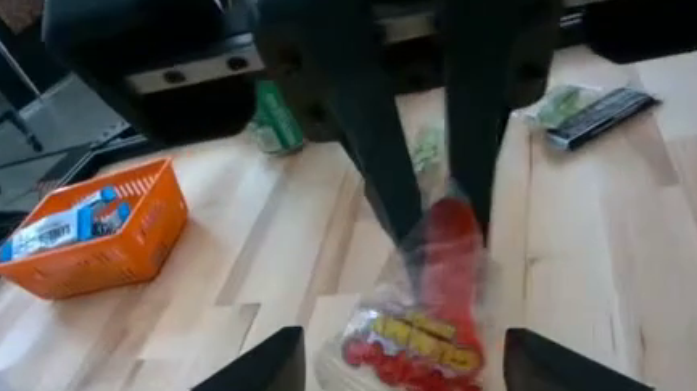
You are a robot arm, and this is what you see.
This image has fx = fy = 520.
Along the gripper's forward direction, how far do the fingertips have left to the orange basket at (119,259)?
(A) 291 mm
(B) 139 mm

(A) 291 mm

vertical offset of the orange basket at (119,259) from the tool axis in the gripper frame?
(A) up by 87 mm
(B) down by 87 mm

(B) down by 87 mm

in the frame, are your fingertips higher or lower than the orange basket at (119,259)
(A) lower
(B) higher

(A) lower

